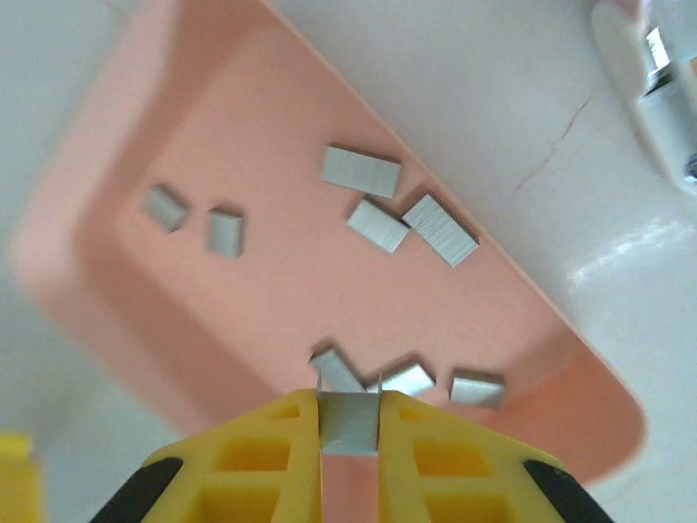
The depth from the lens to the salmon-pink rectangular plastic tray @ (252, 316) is 18 centimetres.
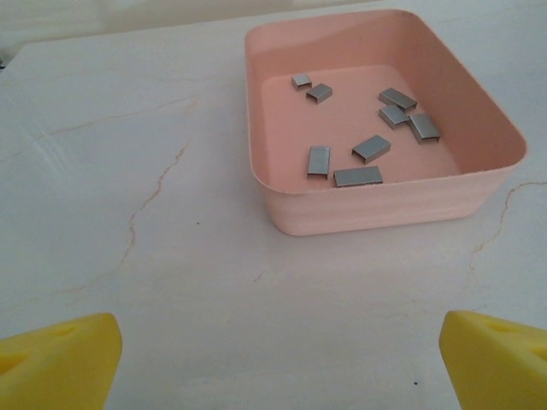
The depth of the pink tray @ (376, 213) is 17 centimetres.
